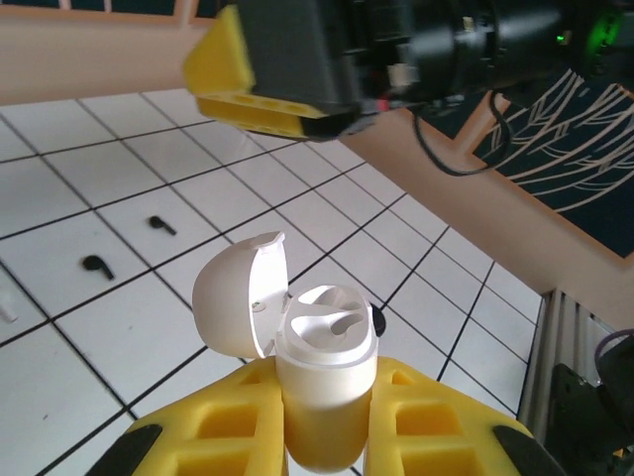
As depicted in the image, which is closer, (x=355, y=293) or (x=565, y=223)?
(x=355, y=293)

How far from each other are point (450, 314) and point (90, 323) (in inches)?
17.07

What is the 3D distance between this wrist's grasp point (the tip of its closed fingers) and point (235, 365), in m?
0.29

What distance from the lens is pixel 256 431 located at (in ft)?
0.21

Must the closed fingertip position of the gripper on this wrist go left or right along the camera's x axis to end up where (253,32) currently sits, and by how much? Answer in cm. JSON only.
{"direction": "left", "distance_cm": 2.7}

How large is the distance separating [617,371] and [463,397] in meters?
0.46

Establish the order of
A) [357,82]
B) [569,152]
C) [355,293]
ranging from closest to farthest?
[355,293]
[357,82]
[569,152]

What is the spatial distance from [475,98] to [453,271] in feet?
1.02

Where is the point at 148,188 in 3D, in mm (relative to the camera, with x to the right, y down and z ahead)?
(-203, -62, 476)

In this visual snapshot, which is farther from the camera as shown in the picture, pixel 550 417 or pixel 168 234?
pixel 550 417

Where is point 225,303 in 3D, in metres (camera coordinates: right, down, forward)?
(-0.020, 0.014, 0.086)

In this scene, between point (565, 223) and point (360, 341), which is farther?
point (565, 223)

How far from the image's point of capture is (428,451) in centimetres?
6.2

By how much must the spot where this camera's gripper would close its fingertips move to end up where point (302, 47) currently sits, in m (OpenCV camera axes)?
(-0.007, -0.114, 0.067)

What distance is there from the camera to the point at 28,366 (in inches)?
11.56

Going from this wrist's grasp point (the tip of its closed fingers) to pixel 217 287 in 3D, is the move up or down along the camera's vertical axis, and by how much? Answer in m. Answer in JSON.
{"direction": "up", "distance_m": 0.024}

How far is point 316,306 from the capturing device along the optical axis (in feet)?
0.29

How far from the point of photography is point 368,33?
167mm

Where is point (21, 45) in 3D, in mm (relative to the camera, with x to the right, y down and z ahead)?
(-346, -230, 458)

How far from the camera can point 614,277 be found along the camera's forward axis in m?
0.67

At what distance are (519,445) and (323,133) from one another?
0.20 meters

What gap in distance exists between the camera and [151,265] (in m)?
0.40

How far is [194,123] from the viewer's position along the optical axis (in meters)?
0.62

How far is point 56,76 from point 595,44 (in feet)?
1.93

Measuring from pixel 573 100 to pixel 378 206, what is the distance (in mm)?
345

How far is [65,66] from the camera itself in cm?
51.3

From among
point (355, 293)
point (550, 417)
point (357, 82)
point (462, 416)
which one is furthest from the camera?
point (550, 417)
